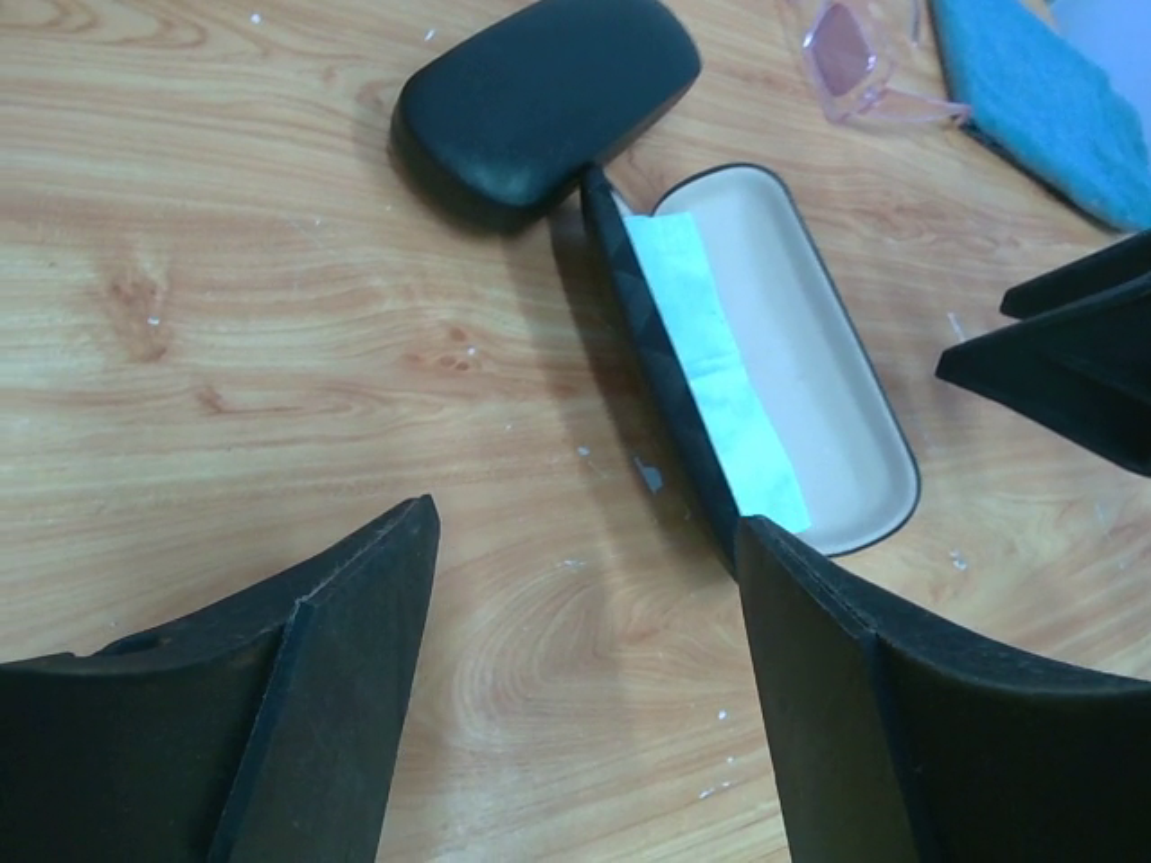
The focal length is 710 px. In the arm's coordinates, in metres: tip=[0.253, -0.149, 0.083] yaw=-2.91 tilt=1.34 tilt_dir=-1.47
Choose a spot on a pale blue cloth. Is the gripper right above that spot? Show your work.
Pale blue cloth: at (711, 351)
Spot straight below the gripper: (462, 590)
Offset right in the picture ≈ 0.083 m
Offset up in the picture ≈ 0.098 m
Picture right, in the arm's axes = (cos(yaw), sin(yaw)) = (cos(-2.91), sin(-2.91)) = (-0.973, -0.230)
Picture up, in the arm's axes = (-sin(yaw), cos(yaw)) = (0.230, -0.973)
Move = offset right × picture right + offset up × picture up = 0.083 × (-0.973, -0.230) + 0.098 × (0.230, -0.973) = (-0.058, -0.114) m
Target = tip + move = (0.253, -0.149) + (-0.058, -0.114) = (0.195, -0.263) m
Distance to move = √((-0.058)² + (-0.114)²) = 0.128 m
Lined up (within 0.02 m)? 0.128 ≥ 0.02, so no
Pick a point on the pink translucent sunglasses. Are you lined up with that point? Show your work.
Pink translucent sunglasses: at (849, 51)
Spot straight below the gripper: (462, 590)
Offset right in the picture ≈ 0.180 m
Offset up in the picture ≈ 0.317 m
Picture right, in the arm's axes = (cos(yaw), sin(yaw)) = (cos(-2.91), sin(-2.91)) = (-0.973, -0.230)
Picture up, in the arm's axes = (-sin(yaw), cos(yaw)) = (0.230, -0.973)
Move = offset right × picture right + offset up × picture up = 0.180 × (-0.973, -0.230) + 0.317 × (0.230, -0.973) = (-0.102, -0.350) m
Target = tip + move = (0.253, -0.149) + (-0.102, -0.350) = (0.151, -0.499) m
Distance to move = √((-0.102)² + (-0.350)²) = 0.365 m
Lined up (within 0.02 m)? 0.365 ≥ 0.02, so no
